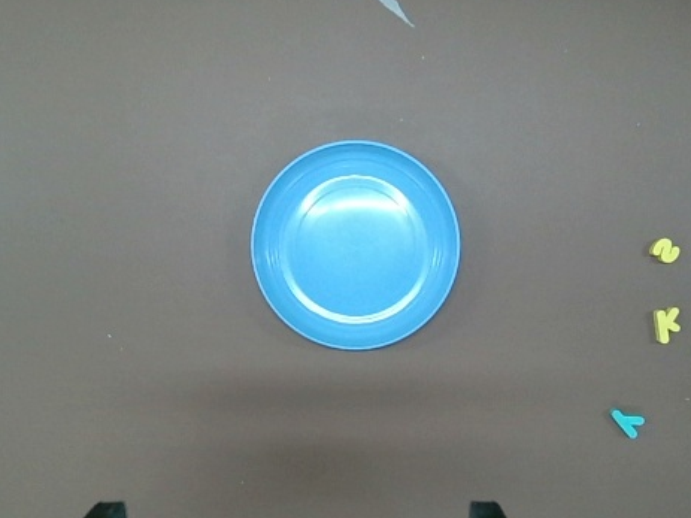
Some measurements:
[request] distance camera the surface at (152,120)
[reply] From the viewpoint of this photo, the surface at (152,120) is 576 millimetres away.
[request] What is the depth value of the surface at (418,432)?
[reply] The surface at (418,432) appears at a camera distance of 575 millimetres.
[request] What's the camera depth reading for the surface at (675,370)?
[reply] The camera is separated from the surface at (675,370) by 570 millimetres.
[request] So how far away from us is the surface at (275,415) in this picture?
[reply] The depth of the surface at (275,415) is 578 millimetres.
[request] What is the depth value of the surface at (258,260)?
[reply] From where the picture was taken, the surface at (258,260) is about 552 millimetres away.
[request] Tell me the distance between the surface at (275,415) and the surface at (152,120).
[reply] In the real scene, the surface at (275,415) and the surface at (152,120) are separated by 319 millimetres, point to point.
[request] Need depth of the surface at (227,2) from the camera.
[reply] The distance from the camera to the surface at (227,2) is 574 millimetres.
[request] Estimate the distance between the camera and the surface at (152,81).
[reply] From where the picture was taken, the surface at (152,81) is about 576 millimetres away.
